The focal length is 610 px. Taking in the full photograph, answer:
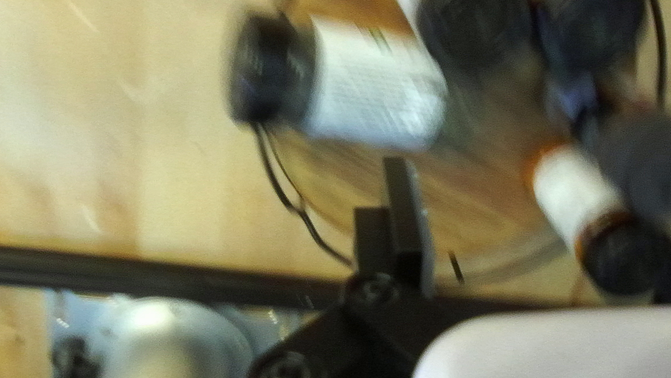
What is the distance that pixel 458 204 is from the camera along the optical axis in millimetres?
403

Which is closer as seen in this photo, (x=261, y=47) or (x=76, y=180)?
(x=261, y=47)

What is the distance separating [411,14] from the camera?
259 millimetres

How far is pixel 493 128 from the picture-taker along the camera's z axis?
0.375m

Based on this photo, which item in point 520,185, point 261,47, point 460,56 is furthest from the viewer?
point 520,185

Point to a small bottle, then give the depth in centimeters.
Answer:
(574,194), 33.3 centimeters

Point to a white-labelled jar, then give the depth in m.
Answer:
(373,85), 0.286 m

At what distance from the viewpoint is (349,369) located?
9.8 cm

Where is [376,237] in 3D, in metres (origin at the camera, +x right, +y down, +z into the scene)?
(0.008, 0.010, 0.125)

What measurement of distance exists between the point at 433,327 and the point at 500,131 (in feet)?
0.986

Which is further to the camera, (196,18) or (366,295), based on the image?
(196,18)

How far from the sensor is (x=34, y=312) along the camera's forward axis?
458 mm

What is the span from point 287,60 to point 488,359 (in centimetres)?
21.5

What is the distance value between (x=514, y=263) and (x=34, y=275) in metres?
0.345

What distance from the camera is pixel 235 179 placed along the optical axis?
0.413 m

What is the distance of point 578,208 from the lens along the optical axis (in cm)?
32.6

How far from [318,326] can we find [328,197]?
0.289m

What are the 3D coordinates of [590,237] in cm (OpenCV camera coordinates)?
(13.1, 2.5, 30.9)

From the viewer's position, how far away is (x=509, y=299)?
1.585ft
